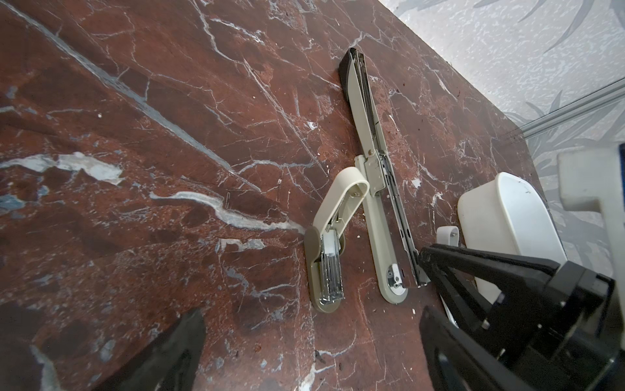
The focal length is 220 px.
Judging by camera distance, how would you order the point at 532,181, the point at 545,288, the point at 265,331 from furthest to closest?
1. the point at 532,181
2. the point at 265,331
3. the point at 545,288

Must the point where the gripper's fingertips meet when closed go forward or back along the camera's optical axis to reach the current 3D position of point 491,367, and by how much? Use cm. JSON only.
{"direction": "back", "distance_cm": 3.3}

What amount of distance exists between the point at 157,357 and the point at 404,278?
195 mm

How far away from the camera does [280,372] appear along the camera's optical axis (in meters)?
0.156

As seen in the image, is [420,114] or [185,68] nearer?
[185,68]

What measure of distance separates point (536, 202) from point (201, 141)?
1.601 feet

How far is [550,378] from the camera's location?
4.02 inches

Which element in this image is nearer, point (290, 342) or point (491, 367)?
point (491, 367)

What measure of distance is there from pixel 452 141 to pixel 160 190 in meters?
0.467

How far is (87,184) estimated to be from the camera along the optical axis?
0.444 ft

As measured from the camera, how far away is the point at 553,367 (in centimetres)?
10.1

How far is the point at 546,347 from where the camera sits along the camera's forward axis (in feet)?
0.376

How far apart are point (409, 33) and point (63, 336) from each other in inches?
24.96

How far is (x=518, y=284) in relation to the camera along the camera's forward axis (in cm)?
12.9

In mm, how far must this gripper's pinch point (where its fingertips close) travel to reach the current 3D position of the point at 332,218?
89

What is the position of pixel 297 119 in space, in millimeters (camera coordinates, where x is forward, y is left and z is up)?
(237, 15, 75)

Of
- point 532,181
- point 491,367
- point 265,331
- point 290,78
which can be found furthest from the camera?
point 532,181

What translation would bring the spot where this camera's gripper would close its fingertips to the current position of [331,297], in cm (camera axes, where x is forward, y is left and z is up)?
(7.8, -1.7, -2.5)

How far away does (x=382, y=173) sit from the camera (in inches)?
9.30

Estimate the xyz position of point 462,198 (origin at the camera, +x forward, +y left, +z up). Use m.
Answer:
(0.336, -0.232, -0.006)

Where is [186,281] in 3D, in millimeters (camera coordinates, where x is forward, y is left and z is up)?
(145, 83, -54)

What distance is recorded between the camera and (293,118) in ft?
0.770

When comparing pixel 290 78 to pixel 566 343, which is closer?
pixel 566 343

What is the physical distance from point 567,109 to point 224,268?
3.297ft

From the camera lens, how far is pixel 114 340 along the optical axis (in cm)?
12.1

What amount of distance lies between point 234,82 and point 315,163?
0.107m

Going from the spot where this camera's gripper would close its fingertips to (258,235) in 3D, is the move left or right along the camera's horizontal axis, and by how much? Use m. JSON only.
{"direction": "left", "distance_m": 0.042}
